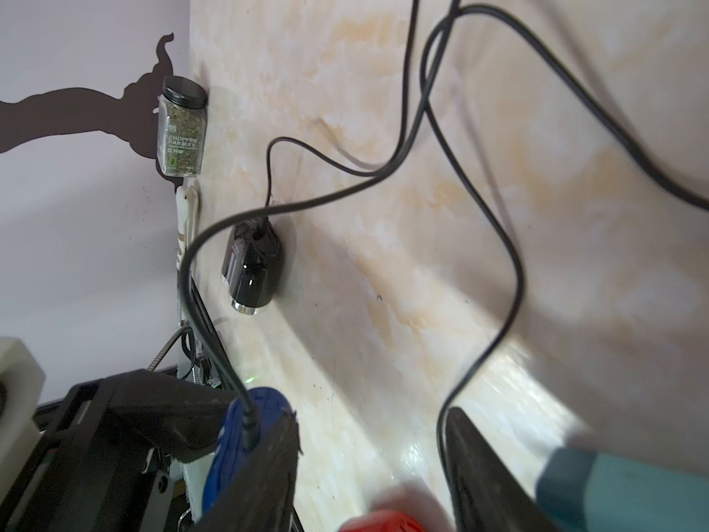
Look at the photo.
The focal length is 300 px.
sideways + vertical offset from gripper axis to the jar Left 22.6 cm, then up 5.9 cm
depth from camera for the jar 35.3 cm
